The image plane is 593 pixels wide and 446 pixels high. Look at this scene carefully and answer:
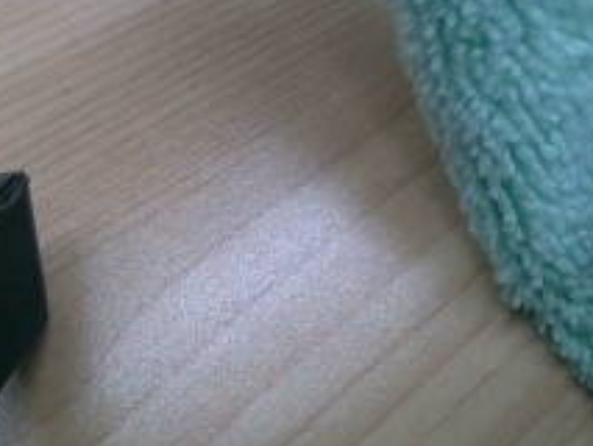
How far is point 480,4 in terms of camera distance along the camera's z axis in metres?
0.096

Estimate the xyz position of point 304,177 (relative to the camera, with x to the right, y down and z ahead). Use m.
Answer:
(0.001, -0.008, 0.107)

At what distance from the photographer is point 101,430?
0.090 meters

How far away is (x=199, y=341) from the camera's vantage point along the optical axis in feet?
0.312

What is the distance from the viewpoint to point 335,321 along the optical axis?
9.7 cm

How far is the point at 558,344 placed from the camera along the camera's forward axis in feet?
0.292

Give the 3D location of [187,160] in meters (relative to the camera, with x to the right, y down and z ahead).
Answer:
(-0.019, -0.011, 0.107)

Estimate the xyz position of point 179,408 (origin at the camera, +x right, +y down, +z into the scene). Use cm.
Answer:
(-1.8, 2.8, 9.1)

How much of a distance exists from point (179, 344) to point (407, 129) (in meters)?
0.055

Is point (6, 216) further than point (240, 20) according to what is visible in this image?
No

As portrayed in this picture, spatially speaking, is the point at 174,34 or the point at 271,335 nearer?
the point at 271,335

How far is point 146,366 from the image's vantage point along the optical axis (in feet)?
0.306

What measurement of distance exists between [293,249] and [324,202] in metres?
0.010

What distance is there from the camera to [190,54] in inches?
4.55

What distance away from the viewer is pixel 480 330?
0.320 feet

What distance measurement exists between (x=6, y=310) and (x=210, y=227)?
0.035 metres

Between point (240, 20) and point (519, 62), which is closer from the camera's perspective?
point (519, 62)

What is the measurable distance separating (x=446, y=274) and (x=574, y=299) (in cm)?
2.1

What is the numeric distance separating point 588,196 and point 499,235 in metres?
0.016

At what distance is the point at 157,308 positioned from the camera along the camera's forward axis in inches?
3.81

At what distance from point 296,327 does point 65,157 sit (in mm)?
51
